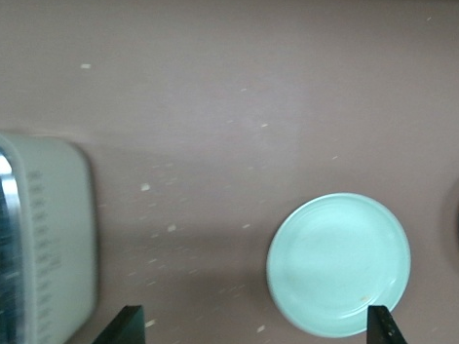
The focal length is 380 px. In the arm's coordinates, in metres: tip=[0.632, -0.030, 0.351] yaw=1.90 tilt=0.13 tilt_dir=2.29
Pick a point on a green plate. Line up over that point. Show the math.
Green plate: pixel (339, 253)
Going straight down, the gripper lands at: (243, 206)
Error right in the image ~ 0.133 m
Error up in the image ~ -0.072 m
Image right, in the arm's axes = (cos(yaw), sin(yaw)) = (cos(1.90), sin(1.90)) = (-0.323, 0.946)
Image up, in the arm's axes = (-sin(yaw), cos(yaw)) = (-0.946, -0.323)
Move = error right * image right + error up * image up = 0.133 * (-0.323, 0.946) + (-0.072) * (-0.946, -0.323) = (0.025, 0.149) m
Goal = tip + move = (0.632, -0.030) + (0.025, 0.149) = (0.657, 0.119) m
Distance to move = sqrt(0.025**2 + 0.149**2) = 0.151 m
Lined up already (within 0.02 m)? 0.151 >= 0.02, so no
